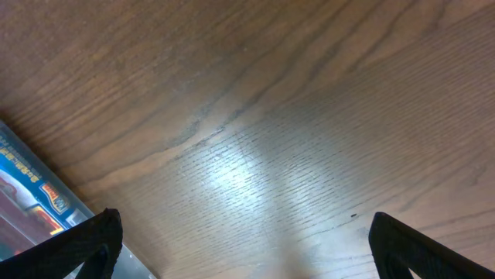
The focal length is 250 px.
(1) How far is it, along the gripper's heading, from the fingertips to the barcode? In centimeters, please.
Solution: 12.4
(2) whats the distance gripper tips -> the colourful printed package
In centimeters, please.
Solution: 24.9
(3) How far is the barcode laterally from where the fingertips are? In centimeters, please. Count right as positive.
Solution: -17.7
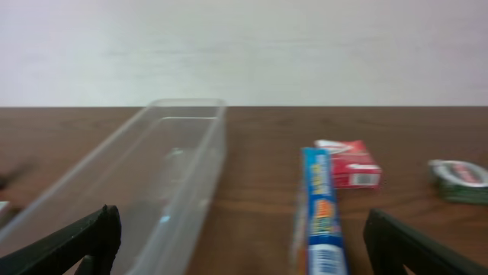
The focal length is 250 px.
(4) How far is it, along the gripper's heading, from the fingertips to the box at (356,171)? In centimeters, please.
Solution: 21.2
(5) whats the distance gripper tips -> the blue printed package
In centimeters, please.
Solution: 8.2
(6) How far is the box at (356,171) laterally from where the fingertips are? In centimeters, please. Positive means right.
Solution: 15.3
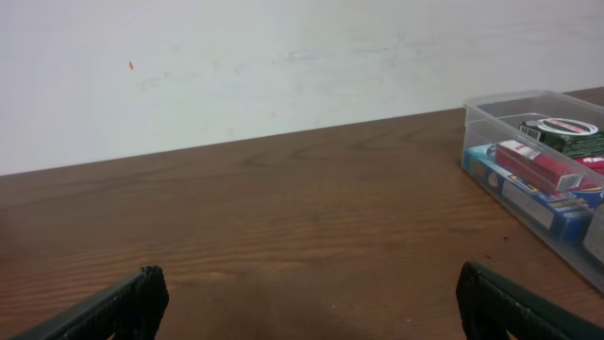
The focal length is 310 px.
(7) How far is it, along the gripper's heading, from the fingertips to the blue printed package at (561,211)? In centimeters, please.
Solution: 18.7
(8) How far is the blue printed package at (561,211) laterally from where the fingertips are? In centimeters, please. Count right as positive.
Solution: 26.1
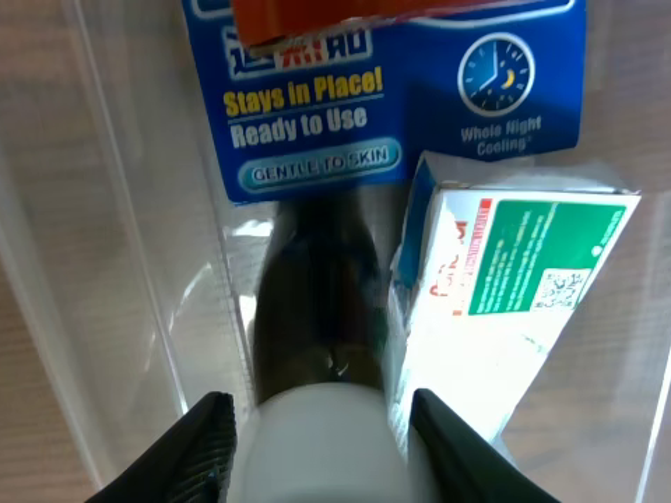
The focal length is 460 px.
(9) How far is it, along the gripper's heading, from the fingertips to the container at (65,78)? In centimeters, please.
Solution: 8.4
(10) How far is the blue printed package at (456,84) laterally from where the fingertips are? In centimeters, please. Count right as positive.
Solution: 3.9
